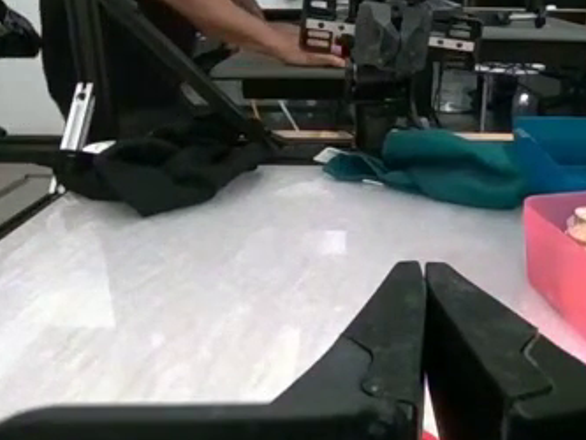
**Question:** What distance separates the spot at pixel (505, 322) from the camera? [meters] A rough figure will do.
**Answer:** 0.08 m, roughly.

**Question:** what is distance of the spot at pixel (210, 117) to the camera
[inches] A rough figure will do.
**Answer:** The camera is 31 in from the spot at pixel (210, 117).

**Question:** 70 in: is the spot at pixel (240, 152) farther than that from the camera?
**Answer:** No.

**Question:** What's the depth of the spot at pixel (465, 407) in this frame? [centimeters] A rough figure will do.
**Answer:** Approximately 7 cm.

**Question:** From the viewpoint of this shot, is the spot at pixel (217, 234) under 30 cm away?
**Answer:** No.

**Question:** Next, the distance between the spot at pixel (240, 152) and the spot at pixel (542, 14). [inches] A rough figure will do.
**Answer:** Straight line: 30 in.

